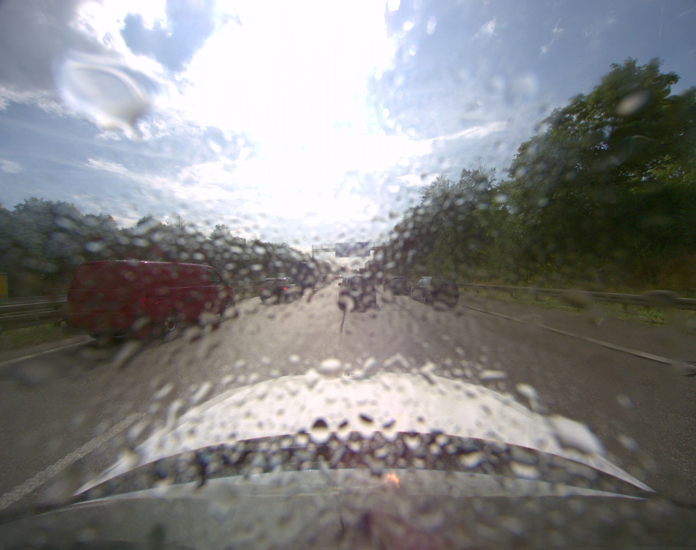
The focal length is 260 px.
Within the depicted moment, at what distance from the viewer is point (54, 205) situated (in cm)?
4802

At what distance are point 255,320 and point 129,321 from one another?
12.4 feet

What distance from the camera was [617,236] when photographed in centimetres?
1503

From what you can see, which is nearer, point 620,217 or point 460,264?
point 620,217

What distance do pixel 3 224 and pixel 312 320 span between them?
195 feet

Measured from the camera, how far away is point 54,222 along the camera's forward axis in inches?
1852

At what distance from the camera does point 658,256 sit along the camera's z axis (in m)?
12.0

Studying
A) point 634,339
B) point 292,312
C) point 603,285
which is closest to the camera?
point 634,339

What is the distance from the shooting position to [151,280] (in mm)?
6001

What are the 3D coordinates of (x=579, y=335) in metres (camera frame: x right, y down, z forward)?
(5.35, 1.44, 6.15)

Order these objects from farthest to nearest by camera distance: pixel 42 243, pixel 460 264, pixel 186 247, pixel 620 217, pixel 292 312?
pixel 186 247 → pixel 42 243 → pixel 460 264 → pixel 620 217 → pixel 292 312

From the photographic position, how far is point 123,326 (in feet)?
18.6

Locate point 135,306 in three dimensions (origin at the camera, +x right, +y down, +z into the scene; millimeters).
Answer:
(-4779, 710, 5732)

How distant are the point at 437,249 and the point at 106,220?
256 feet

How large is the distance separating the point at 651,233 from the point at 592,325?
10.9m

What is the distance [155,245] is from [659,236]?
7944cm

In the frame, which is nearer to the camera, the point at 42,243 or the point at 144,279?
the point at 144,279

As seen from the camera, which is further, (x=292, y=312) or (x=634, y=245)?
(x=634, y=245)

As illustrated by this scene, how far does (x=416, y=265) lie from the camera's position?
5605 cm

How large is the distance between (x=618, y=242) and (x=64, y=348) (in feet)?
75.9

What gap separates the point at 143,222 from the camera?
74439mm

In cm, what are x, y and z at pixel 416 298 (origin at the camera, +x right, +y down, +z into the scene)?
(377, 147, 1538)

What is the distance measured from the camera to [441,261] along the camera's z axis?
137ft
